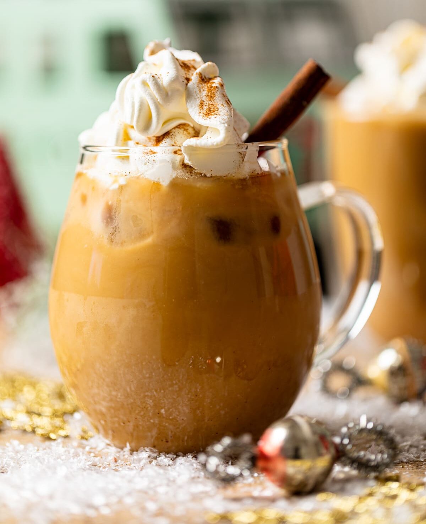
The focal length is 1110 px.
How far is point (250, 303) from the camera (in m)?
0.366
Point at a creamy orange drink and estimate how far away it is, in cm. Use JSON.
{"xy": [187, 267], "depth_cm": 36.0}
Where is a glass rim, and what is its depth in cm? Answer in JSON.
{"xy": [170, 147], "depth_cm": 36.2}
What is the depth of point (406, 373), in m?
0.454
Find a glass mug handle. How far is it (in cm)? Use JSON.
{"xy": [361, 269], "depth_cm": 46.8}
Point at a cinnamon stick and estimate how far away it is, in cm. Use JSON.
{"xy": [289, 103], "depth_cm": 40.1}
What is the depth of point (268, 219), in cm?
37.4
